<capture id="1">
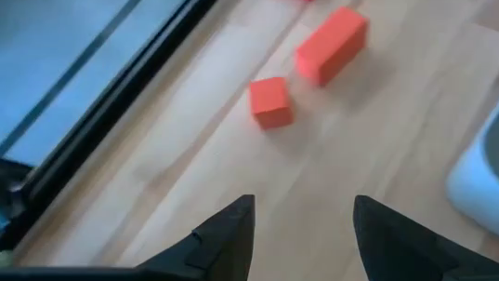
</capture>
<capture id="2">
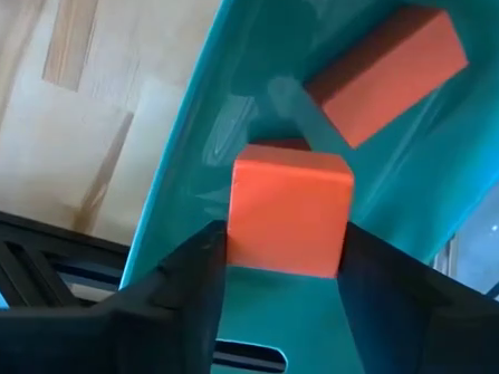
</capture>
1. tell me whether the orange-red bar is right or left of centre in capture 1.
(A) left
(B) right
B
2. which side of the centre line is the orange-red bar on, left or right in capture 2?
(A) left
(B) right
B
